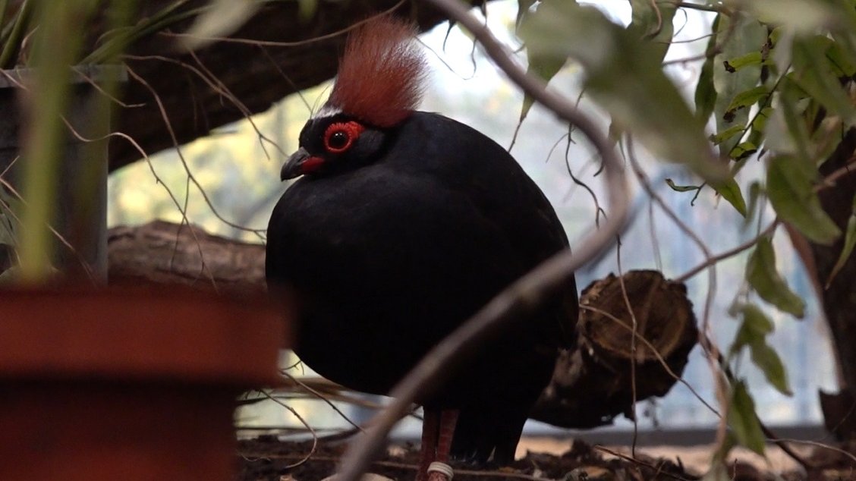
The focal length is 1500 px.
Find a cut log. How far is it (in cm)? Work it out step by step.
Pixel: (574, 375)
Endpoints: (108, 246), (686, 362)
Apparent size = sqrt((686 - 108)**2 + (362 - 246)**2) = 590 px
Physical size ~ 36.0 cm
Distance from the camera = focal length * physical size / apparent size = 1500 * 36.0 / 590 = 91.5 cm
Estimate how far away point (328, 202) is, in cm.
68.7
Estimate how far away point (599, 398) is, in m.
0.932
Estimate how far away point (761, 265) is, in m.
0.607
